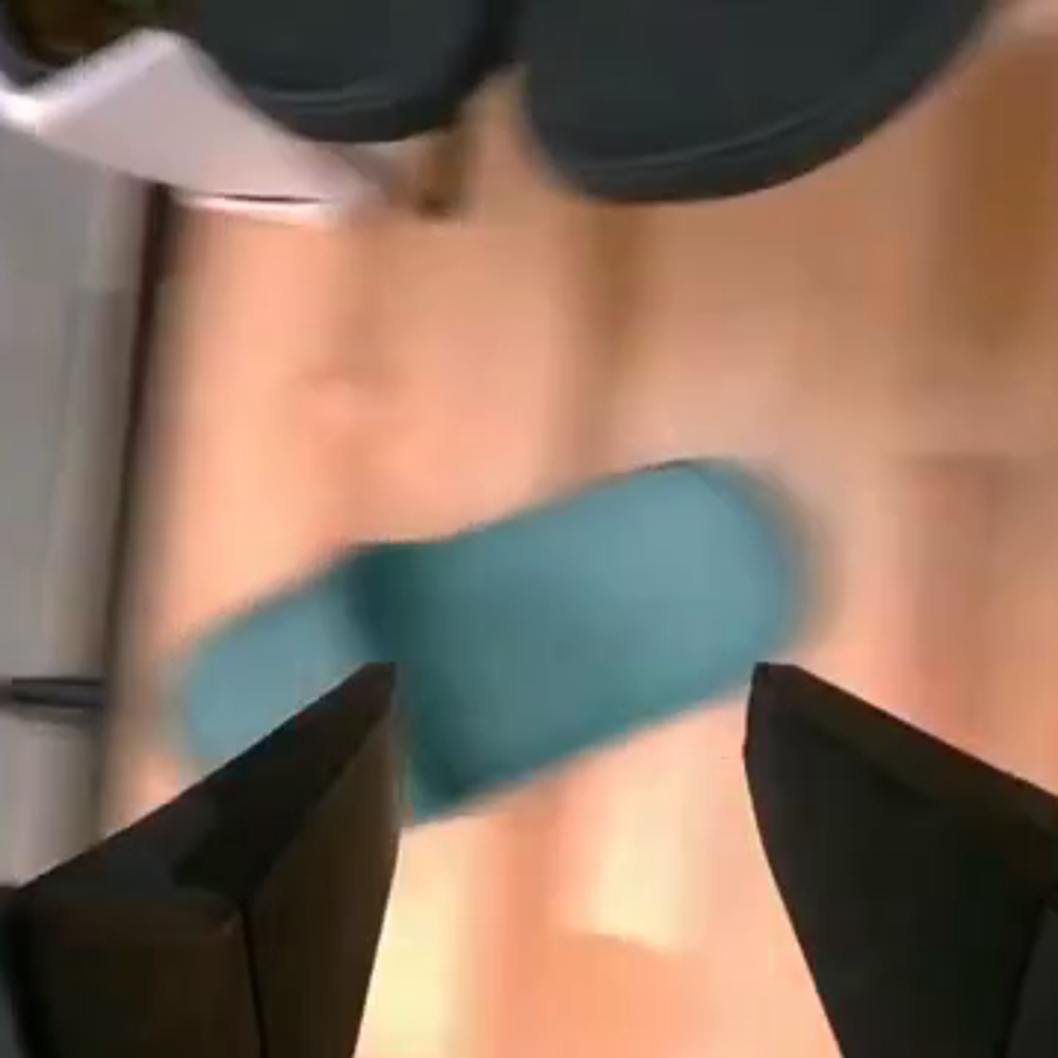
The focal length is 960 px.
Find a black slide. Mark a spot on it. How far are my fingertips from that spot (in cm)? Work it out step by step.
Where the fingertips would meet: at (580, 708), depth ≈ 11.0 cm
Black slide: at (698, 99), depth ≈ 17.1 cm
Ahead = object depth − fingertip depth = 17.1 − 11.0 = 6.1 cm
Right of the fingertips ≈ 2.7 cm
Down from the fingertips ≈ -9.8 cm
Distance = √(ahead² + right² + down²) = √(6.1² + 2.7² + (-9.8)²) = 11.9 cm
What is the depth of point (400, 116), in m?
0.194
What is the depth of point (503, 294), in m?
0.381
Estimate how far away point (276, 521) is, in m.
0.420
